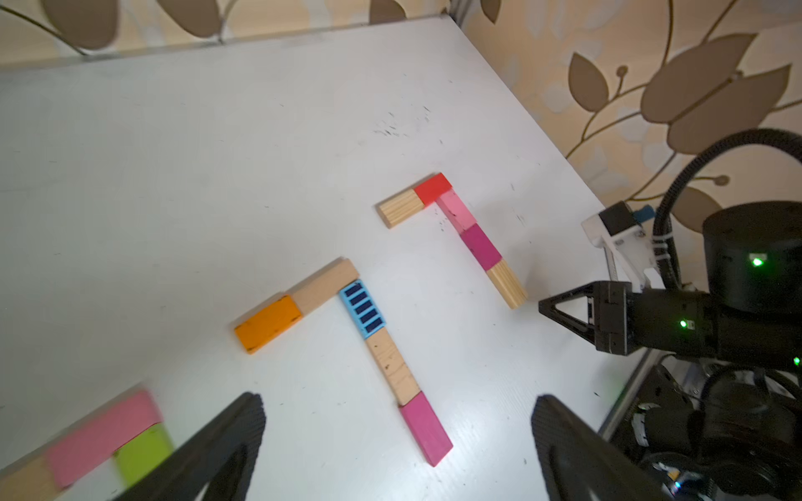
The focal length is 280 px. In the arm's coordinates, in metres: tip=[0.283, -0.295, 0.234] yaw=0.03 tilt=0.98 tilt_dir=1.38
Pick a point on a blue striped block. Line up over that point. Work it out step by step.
Blue striped block: pixel (362, 309)
Spot straight below the gripper: (333, 404)
Gap right in the image ≈ 0.022 m
Gap up in the image ≈ 0.087 m
Image right, in the arm's axes = (cos(yaw), sin(yaw)) = (cos(0.03), sin(0.03)) = (1.000, 0.030)
Image up, in the arm's axes = (-sin(yaw), cos(yaw)) = (-0.030, 1.000)
Move = gap right × image right + gap up × image up = 0.022 × (1.000, 0.030) + 0.087 × (-0.030, 1.000) = (0.019, 0.088) m
Target = tip + move = (0.283, -0.295) + (0.019, 0.088) = (0.302, -0.207) m
Distance to move = √(0.019² + 0.088²) = 0.090 m
Lined up to begin with (within 0.02 m)? 0.090 ≥ 0.02, so no
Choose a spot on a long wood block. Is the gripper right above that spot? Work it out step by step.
Long wood block: pixel (393, 368)
Spot straight below the gripper: (333, 404)
Gap right in the image ≈ 0.057 m
Gap up in the image ≈ 0.031 m
Image right, in the arm's axes = (cos(yaw), sin(yaw)) = (cos(0.03), sin(0.03)) = (1.000, 0.030)
Image up, in the arm's axes = (-sin(yaw), cos(yaw)) = (-0.030, 1.000)
Move = gap right × image right + gap up × image up = 0.057 × (1.000, 0.030) + 0.031 × (-0.030, 1.000) = (0.056, 0.033) m
Target = tip + move = (0.283, -0.295) + (0.056, 0.033) = (0.339, -0.262) m
Distance to move = √(0.056² + 0.033²) = 0.065 m
Lined up (within 0.02 m)? 0.065 ≥ 0.02, so no
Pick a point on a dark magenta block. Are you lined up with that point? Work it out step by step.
Dark magenta block: pixel (479, 247)
Spot straight below the gripper: (333, 404)
Gap right in the image ≈ 0.181 m
Gap up in the image ≈ 0.183 m
Image right, in the arm's axes = (cos(yaw), sin(yaw)) = (cos(0.03), sin(0.03)) = (1.000, 0.030)
Image up, in the arm's axes = (-sin(yaw), cos(yaw)) = (-0.030, 1.000)
Move = gap right × image right + gap up × image up = 0.181 × (1.000, 0.030) + 0.183 × (-0.030, 1.000) = (0.176, 0.188) m
Target = tip + move = (0.283, -0.295) + (0.176, 0.188) = (0.459, -0.107) m
Distance to move = √(0.176² + 0.188²) = 0.258 m
Lined up (within 0.02 m)? 0.258 ≥ 0.02, so no
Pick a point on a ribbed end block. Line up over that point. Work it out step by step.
Ribbed end block: pixel (505, 282)
Spot straight below the gripper: (333, 404)
Gap right in the image ≈ 0.216 m
Gap up in the image ≈ 0.139 m
Image right, in the arm's axes = (cos(yaw), sin(yaw)) = (cos(0.03), sin(0.03)) = (1.000, 0.030)
Image up, in the arm's axes = (-sin(yaw), cos(yaw)) = (-0.030, 1.000)
Move = gap right × image right + gap up × image up = 0.216 × (1.000, 0.030) + 0.139 × (-0.030, 1.000) = (0.212, 0.145) m
Target = tip + move = (0.283, -0.295) + (0.212, 0.145) = (0.495, -0.150) m
Distance to move = √(0.212² + 0.145²) = 0.257 m
Lined up to begin with (within 0.02 m)? 0.257 ≥ 0.02, so no
